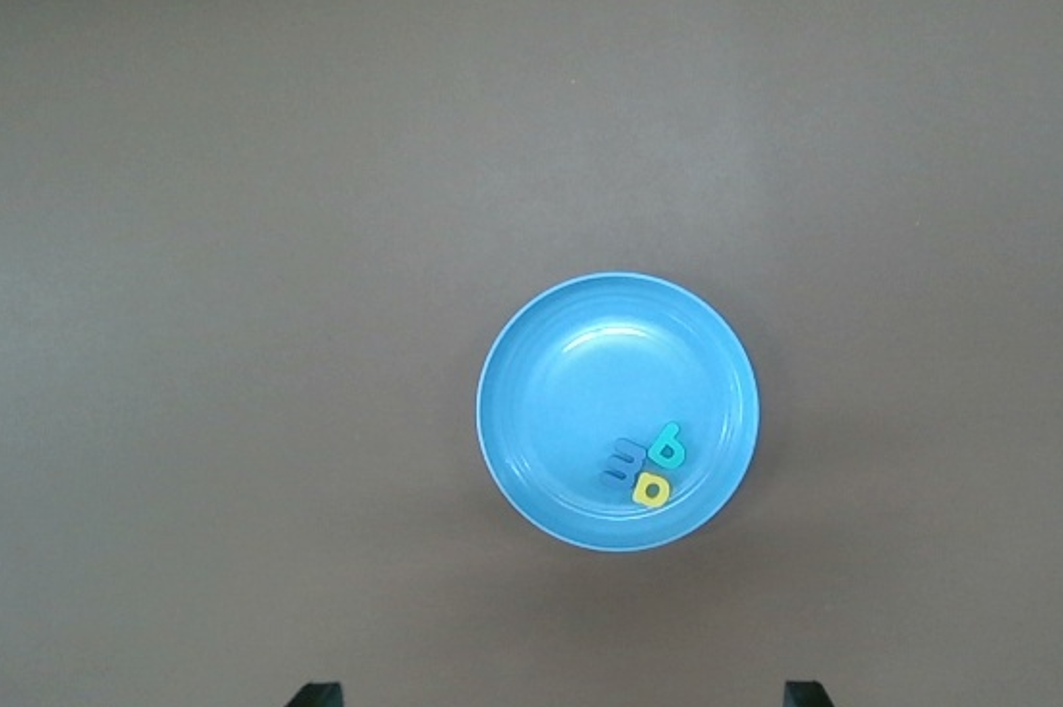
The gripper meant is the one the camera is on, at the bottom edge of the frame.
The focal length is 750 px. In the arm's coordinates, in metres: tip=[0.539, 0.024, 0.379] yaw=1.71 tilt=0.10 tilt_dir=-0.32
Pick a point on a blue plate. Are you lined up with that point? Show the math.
Blue plate: at (618, 410)
Where the gripper would land: (622, 410)
Offset right in the image ≈ -0.004 m
Offset up in the image ≈ 0.001 m
Image right, in the arm's axes = (cos(yaw), sin(yaw)) = (cos(1.71), sin(1.71)) = (-0.139, 0.990)
Image up, in the arm's axes = (-sin(yaw), cos(yaw)) = (-0.990, -0.139)
Move = offset right × image right + offset up × image up = -0.004 × (-0.139, 0.990) + 0.001 × (-0.990, -0.139) = (0.000, -0.004) m
Goal = tip + move = (0.539, 0.024) + (0.000, -0.004) = (0.539, 0.020) m
Distance to move = √(0.000² + (-0.004)²) = 0.004 m
Lined up (within 0.02 m)? 0.004 < 0.02, so yes
